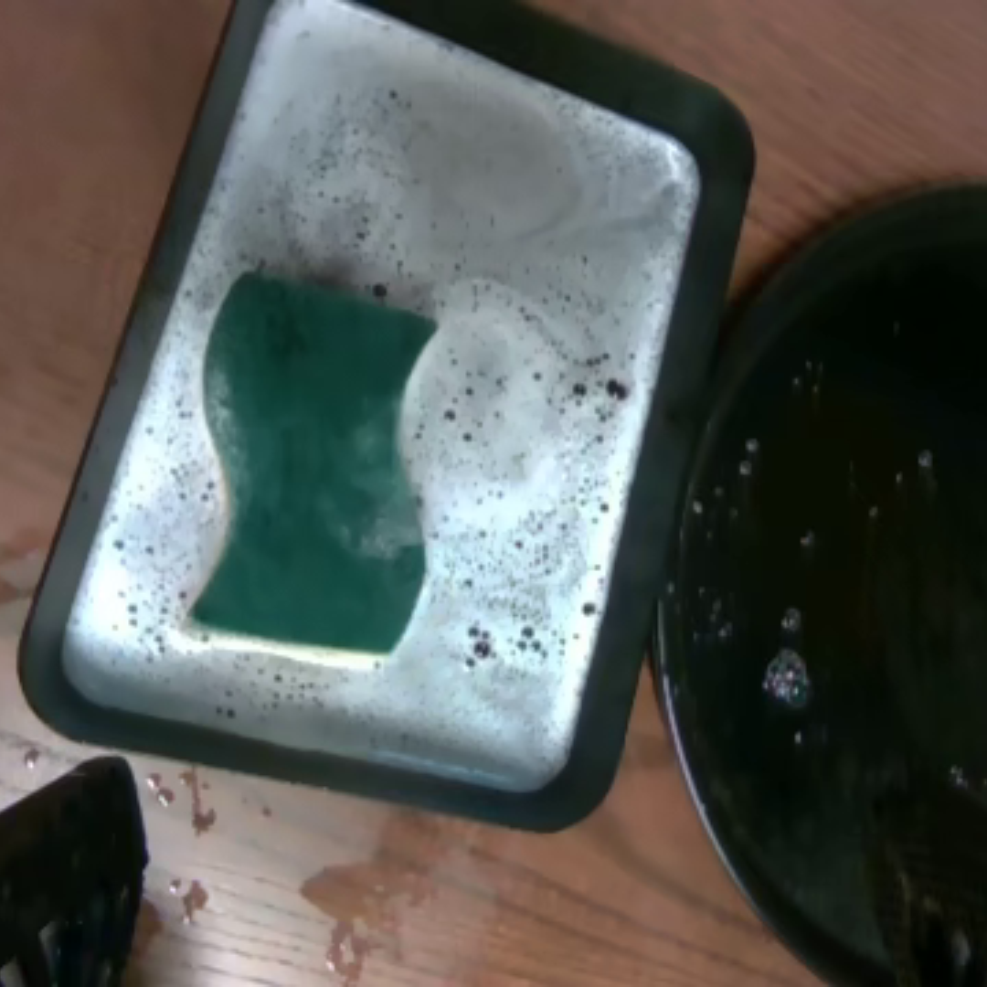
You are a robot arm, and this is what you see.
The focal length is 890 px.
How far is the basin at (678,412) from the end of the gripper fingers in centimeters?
approx 26 cm

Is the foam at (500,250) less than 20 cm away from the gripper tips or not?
No

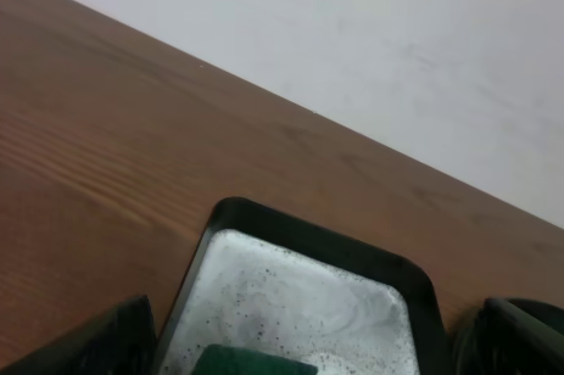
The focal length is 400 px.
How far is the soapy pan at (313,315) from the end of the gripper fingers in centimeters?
approx 20 cm

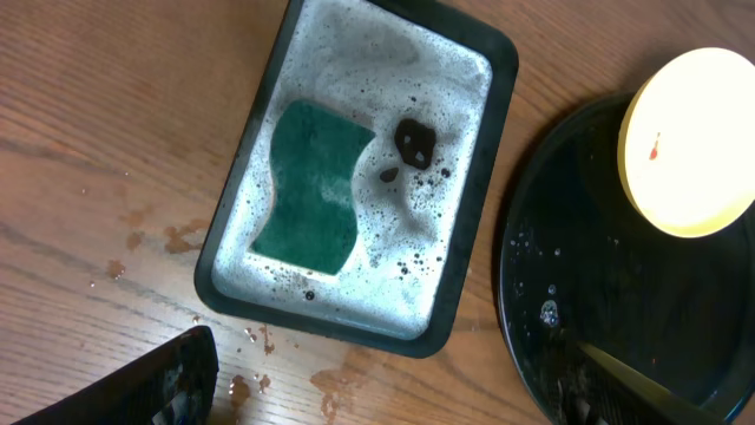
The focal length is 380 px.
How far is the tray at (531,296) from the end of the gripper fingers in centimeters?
approx 29 cm

